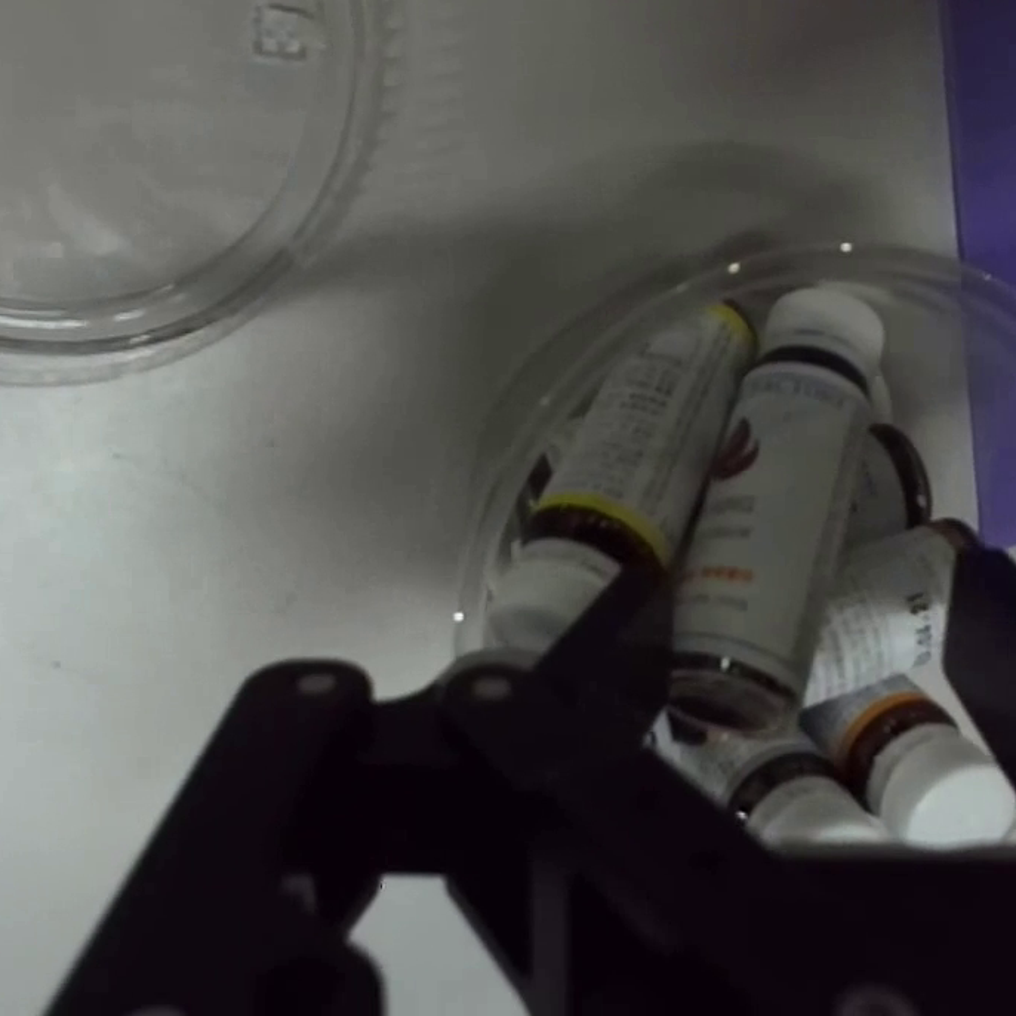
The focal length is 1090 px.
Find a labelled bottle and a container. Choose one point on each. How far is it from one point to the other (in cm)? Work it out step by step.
Labelled bottle: pixel (766, 536), depth ≈ 17.4 cm
Container: pixel (17, 159), depth ≈ 19.2 cm
Gap across the image ≈ 14.5 cm
Depth gap = 19.2 - 17.4 = 1.8 cm
Straight-line distance = √(gap across the image² + depth gap²) = √(14.5² + 1.8²) = 14.6 cm
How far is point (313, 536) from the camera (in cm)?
22.5
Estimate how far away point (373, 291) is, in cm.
21.4
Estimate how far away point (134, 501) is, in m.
0.214
